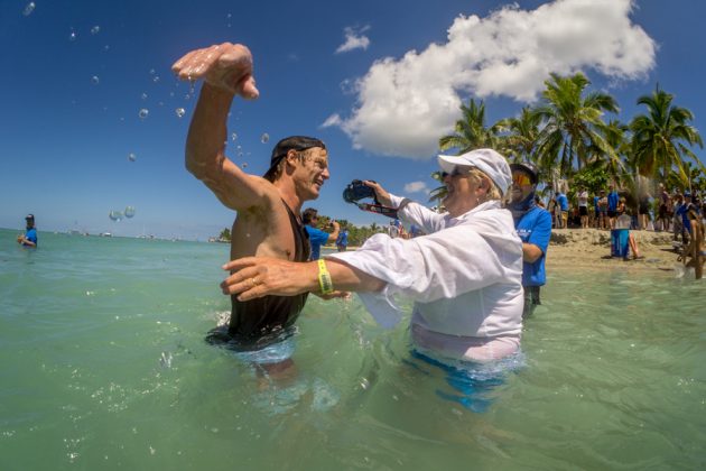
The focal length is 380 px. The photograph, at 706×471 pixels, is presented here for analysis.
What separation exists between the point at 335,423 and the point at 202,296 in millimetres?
5272

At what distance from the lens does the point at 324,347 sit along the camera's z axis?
10.8 ft

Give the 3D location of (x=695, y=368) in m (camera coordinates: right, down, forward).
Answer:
(2.72, 1.06, 3.02)

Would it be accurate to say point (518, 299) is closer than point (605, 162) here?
Yes

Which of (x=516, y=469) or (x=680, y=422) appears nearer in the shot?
(x=516, y=469)

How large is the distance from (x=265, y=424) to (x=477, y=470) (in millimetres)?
987

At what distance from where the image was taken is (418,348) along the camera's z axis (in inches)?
93.1

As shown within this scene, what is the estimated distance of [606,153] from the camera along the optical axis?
24.8 metres

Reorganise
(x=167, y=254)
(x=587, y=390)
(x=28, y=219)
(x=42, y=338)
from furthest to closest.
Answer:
(x=167, y=254)
(x=28, y=219)
(x=42, y=338)
(x=587, y=390)

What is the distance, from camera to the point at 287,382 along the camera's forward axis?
7.51 feet

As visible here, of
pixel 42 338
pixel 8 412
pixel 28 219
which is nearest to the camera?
pixel 8 412

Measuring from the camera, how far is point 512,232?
6.45 feet

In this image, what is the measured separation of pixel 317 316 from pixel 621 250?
43.3ft

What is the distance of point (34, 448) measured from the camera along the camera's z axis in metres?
1.61

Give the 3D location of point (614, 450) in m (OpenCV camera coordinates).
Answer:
(1.24, 1.02, 1.80)

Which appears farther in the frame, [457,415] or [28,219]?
[28,219]

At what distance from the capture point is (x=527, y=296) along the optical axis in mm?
4449

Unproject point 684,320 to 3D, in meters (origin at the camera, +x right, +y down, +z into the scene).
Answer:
(4.17, 1.07, 4.78)

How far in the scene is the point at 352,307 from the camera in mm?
5648

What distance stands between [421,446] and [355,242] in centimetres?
5805

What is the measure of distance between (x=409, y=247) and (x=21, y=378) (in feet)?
8.58

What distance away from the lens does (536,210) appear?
14.0 ft

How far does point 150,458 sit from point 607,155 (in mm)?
30481
